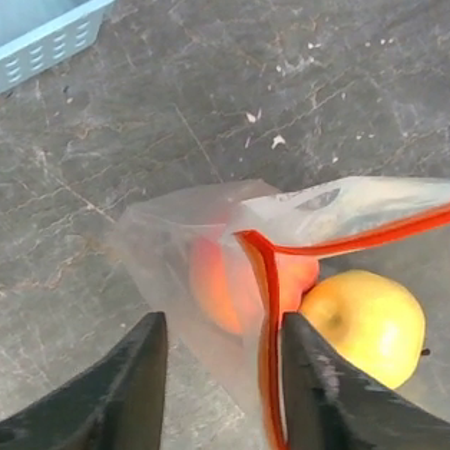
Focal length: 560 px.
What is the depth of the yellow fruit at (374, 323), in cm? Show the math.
Actual size ~ 7.0 cm
Edges: (329, 278), (416, 365)
Size in pixels = sqrt((416 - 329)**2 + (365 - 278)**2) = 123 px
Depth = focal length * actual size / size in pixels = 560 * 7.0 / 123 = 31.9 cm
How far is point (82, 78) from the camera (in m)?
0.358
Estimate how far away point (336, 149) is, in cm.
41.1
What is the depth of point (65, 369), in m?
0.354
